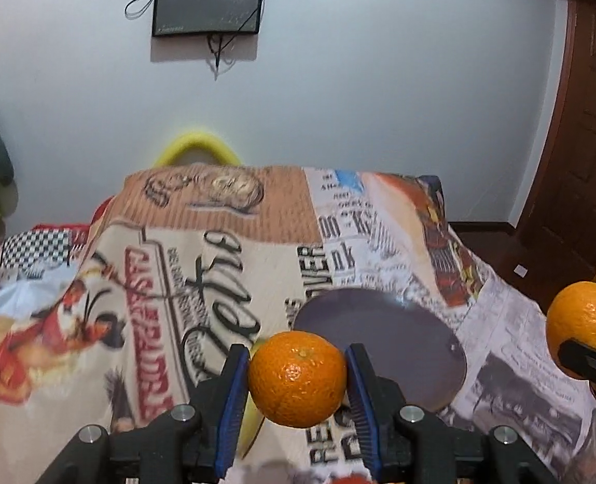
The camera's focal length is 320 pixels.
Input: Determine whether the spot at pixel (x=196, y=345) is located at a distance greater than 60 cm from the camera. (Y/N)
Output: N
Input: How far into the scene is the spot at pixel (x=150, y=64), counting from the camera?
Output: Around 99.9 cm
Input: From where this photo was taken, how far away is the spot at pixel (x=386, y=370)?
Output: Around 29.9 cm
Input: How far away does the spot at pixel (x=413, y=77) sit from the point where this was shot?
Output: Around 129.7 cm
